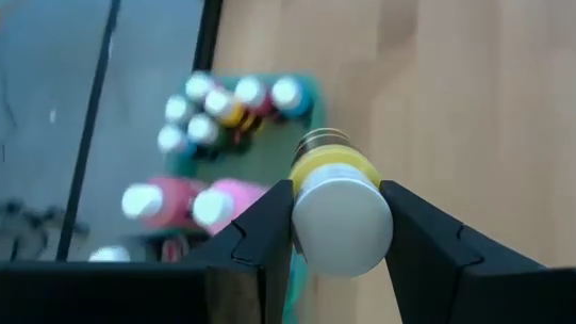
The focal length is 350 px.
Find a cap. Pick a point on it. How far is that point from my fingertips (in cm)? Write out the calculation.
Where the fingertips would meet: at (334, 195), depth ≈ 11.0 cm
Cap: at (144, 196), depth ≈ 30.6 cm
Forward = object depth − fingertip depth = 30.6 − 11.0 = 19.6 cm
Right of the fingertips ≈ -15.1 cm
Down from the fingertips ≈ 3.5 cm
Total distance = √(forward² + right² + down²) = √(19.6² + (-15.1)² + 3.5²) = 25.0 cm
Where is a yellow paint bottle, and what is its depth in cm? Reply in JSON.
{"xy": [343, 224], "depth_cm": 8.7}
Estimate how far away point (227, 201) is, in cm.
29.0
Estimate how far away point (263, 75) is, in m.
0.482
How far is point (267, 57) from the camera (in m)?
0.486
